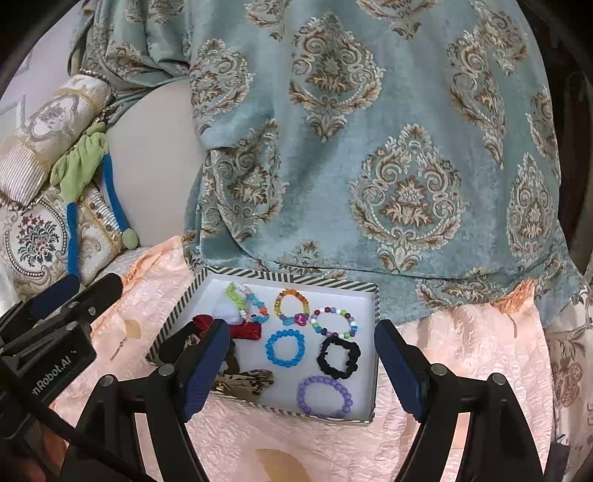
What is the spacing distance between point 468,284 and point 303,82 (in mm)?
459

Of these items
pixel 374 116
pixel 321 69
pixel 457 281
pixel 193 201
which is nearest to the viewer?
pixel 321 69

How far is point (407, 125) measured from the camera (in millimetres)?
313

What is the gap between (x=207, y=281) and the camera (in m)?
0.431

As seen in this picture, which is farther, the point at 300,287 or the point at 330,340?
the point at 300,287

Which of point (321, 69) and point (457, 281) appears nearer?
point (321, 69)

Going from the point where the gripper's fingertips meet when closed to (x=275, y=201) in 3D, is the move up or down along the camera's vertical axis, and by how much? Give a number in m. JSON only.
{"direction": "up", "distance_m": 0.149}

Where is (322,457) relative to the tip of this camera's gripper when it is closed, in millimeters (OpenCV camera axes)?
(26, 188, 62)

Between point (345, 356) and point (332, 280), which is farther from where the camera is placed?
point (332, 280)

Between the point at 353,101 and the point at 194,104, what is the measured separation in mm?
324

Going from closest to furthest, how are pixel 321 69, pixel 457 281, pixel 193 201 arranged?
pixel 321 69, pixel 457 281, pixel 193 201

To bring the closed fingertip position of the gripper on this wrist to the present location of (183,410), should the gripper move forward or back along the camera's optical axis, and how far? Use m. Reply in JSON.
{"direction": "back", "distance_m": 0.071}

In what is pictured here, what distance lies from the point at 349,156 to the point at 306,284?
23.9 cm

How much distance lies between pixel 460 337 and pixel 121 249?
97.4cm

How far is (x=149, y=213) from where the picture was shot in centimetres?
60.0

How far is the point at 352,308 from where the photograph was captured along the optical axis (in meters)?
0.369

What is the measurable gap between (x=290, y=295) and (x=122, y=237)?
66.5 centimetres

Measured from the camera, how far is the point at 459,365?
25.6 centimetres

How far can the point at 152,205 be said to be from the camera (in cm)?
58.2

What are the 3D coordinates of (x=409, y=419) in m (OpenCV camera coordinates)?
(0.135, 0.191, 0.206)

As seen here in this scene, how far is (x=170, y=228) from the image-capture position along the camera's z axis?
0.607m

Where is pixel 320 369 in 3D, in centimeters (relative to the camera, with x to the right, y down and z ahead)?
(2.9, 14.7, 28.9)

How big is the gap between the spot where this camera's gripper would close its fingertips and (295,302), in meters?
0.259

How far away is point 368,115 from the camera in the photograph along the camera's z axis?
331 mm

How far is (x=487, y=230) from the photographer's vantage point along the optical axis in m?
0.296

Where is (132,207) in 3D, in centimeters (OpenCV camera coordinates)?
(-56.5, -18.8, 60.7)

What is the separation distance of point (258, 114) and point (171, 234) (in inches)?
17.56
